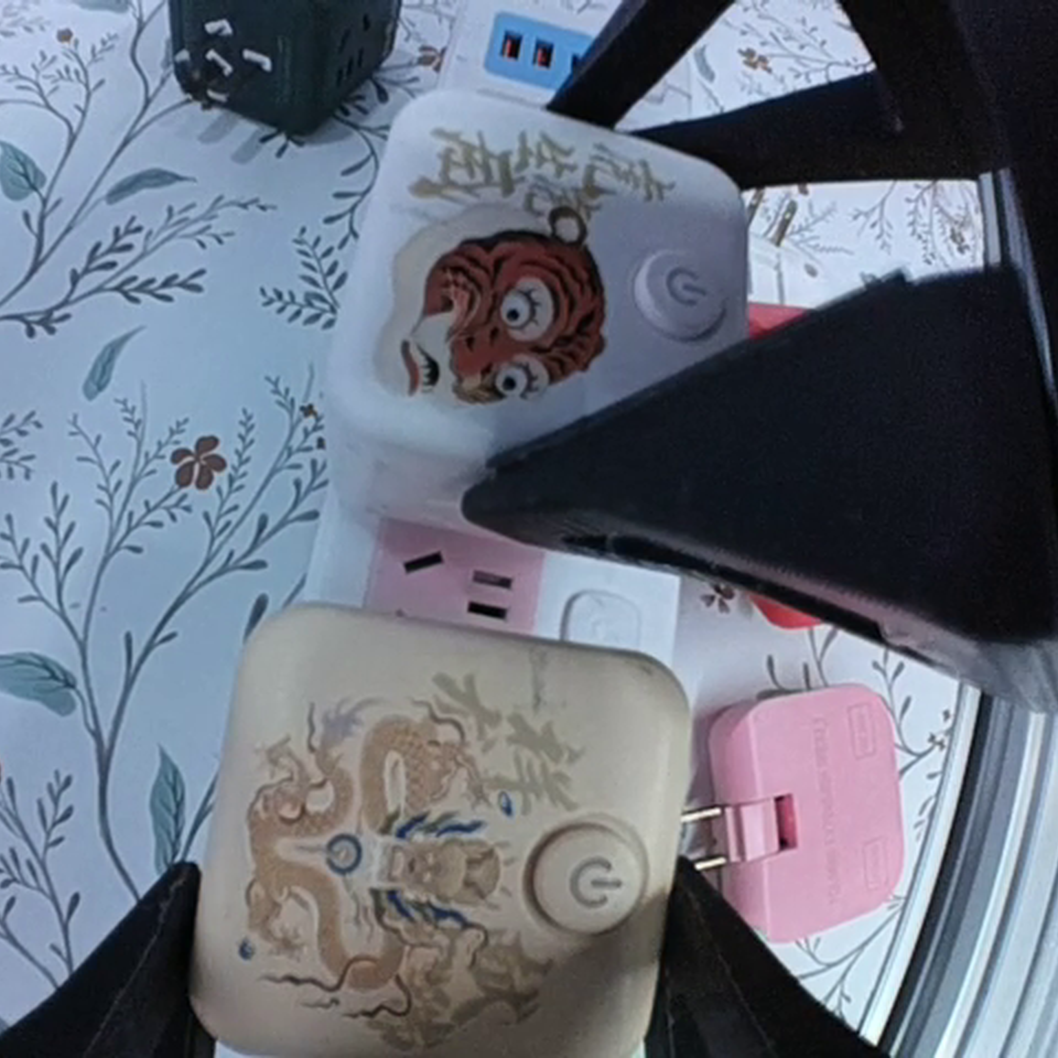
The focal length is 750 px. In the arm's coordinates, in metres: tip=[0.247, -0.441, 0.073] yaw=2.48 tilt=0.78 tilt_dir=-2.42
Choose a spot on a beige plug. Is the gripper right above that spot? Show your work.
Beige plug: pixel (448, 805)
Spot straight below the gripper: (427, 907)
Gap right in the picture ~ -0.002 m
Gap up in the picture ~ 0.016 m
Picture right, in the arm's axes = (cos(yaw), sin(yaw)) = (cos(2.48), sin(2.48)) = (-0.789, 0.614)
Picture up, in the arm's axes = (-sin(yaw), cos(yaw)) = (-0.614, -0.789)
Move = gap right * picture right + gap up * picture up = -0.002 * (-0.789, 0.614) + 0.016 * (-0.614, -0.789) = (-0.008, -0.014) m
Goal = tip + move = (0.247, -0.441) + (-0.008, -0.014) = (0.239, -0.455) m
Distance to move = sqrt((-0.008)**2 + (-0.014)**2) = 0.016 m
Lined up (within 0.02 m)? 0.016 < 0.02, so yes
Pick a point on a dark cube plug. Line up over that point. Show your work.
Dark cube plug: pixel (272, 60)
Spot straight below the gripper: (427, 907)
Gap right in the picture ~ -0.040 m
Gap up in the picture ~ 0.208 m
Picture right, in the arm's axes = (cos(yaw), sin(yaw)) = (cos(2.48), sin(2.48)) = (-0.789, 0.614)
Picture up, in the arm's axes = (-sin(yaw), cos(yaw)) = (-0.614, -0.789)
Move = gap right * picture right + gap up * picture up = -0.040 * (-0.789, 0.614) + 0.208 * (-0.614, -0.789) = (-0.096, -0.189) m
Goal = tip + move = (0.247, -0.441) + (-0.096, -0.189) = (0.151, -0.630) m
Distance to move = sqrt((-0.096)**2 + (-0.189)**2) = 0.212 m
Already lined up (within 0.02 m)? 0.212 >= 0.02, so no
